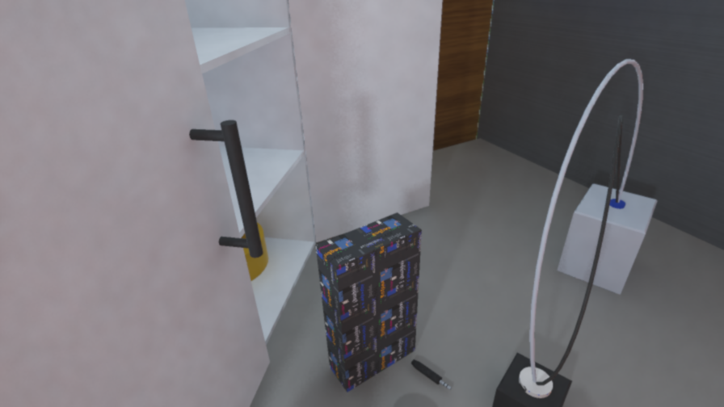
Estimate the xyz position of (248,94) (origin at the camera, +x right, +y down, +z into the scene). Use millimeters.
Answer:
(-153, -147, 536)

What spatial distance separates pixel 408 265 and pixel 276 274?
26.1cm

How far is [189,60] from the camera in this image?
275 mm

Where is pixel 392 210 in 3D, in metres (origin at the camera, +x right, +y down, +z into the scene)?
(0.053, 0.012, 0.701)

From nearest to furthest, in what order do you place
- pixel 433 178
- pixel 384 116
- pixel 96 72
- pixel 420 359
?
pixel 96 72, pixel 420 359, pixel 384 116, pixel 433 178

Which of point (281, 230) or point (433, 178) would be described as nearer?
point (281, 230)

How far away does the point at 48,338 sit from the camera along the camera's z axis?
0.616ft

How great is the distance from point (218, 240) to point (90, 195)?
0.132 metres

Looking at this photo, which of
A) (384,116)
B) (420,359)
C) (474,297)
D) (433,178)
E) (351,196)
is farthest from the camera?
(433,178)

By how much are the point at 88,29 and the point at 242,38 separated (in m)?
0.240

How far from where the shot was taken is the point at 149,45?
0.238 metres

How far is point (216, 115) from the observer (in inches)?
22.12

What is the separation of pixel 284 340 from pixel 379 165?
303 millimetres

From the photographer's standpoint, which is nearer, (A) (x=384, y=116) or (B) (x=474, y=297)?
(B) (x=474, y=297)

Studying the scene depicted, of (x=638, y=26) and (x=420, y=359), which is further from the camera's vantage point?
(x=638, y=26)

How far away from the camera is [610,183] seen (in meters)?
0.343

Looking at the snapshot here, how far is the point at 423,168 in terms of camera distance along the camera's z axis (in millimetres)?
690

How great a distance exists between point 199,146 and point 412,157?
42.6 cm

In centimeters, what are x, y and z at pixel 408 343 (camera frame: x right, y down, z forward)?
(5.3, 16.0, 45.4)

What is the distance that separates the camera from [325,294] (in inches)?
15.12

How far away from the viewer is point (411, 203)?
71.6 centimetres

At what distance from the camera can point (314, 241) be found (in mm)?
649

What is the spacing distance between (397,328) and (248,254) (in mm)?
239
